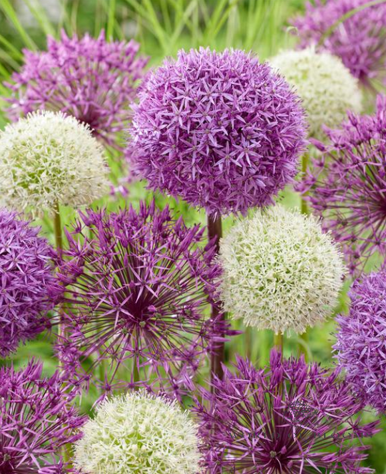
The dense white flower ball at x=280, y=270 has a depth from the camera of 76.0 cm.
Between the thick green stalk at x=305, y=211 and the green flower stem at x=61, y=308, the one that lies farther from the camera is the thick green stalk.
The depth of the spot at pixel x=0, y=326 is 74.7 cm.
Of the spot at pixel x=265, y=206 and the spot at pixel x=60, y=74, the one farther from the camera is the spot at pixel x=60, y=74.
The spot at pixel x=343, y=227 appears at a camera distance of 86.8 cm.
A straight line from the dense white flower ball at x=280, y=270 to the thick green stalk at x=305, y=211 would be 18.9 cm long.
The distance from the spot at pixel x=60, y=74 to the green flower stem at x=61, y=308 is 26.4 cm.
